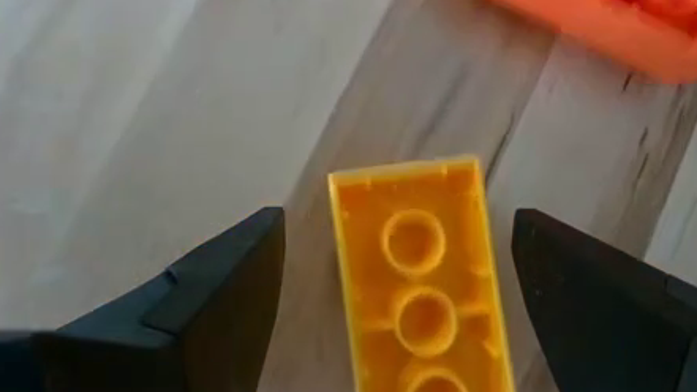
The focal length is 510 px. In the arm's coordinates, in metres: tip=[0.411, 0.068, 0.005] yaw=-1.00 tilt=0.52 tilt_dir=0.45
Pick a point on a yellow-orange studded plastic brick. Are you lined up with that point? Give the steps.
Yellow-orange studded plastic brick: pixel (424, 294)
Where the gripper would land: (409, 234)
Gap right in the image ≈ 0.002 m
Gap up in the image ≈ -0.012 m
Image right, in the arm's axes = (cos(yaw), sin(yaw)) = (cos(-1.00), sin(-1.00)) = (0.540, -0.841)
Image up, in the arm's axes = (-sin(yaw), cos(yaw)) = (0.841, 0.540)
Move = gap right × image right + gap up × image up = 0.002 × (0.540, -0.841) + (-0.012) × (0.841, 0.540) = (-0.009, -0.008) m
Goal = tip + move = (0.411, 0.068) + (-0.009, -0.008) = (0.402, 0.060) m
Distance to move = √((-0.009)² + (-0.008)²) = 0.012 m
Lined up (within 0.02 m)? 0.012 < 0.02, so yes
